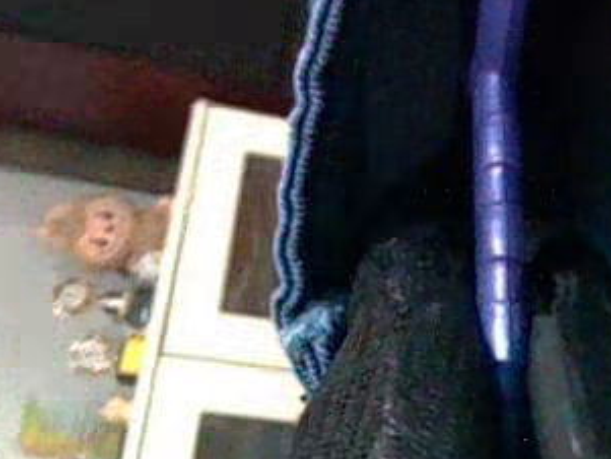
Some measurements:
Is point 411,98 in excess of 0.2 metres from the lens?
no
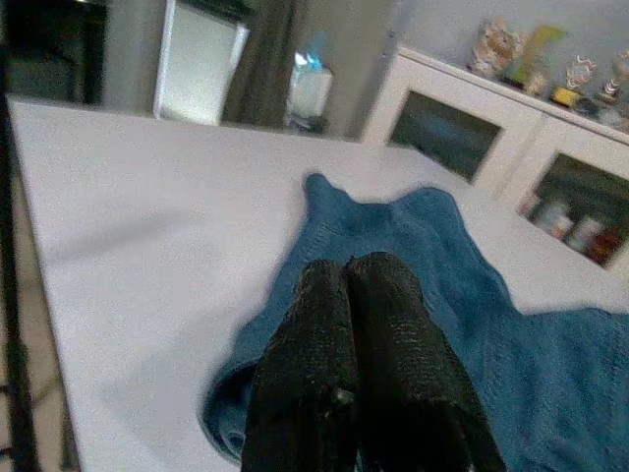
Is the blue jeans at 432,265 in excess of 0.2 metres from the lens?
yes
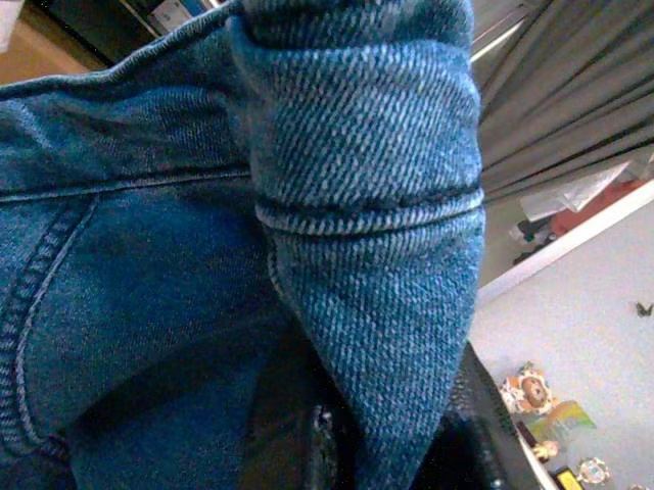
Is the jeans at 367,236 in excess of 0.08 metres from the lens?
no
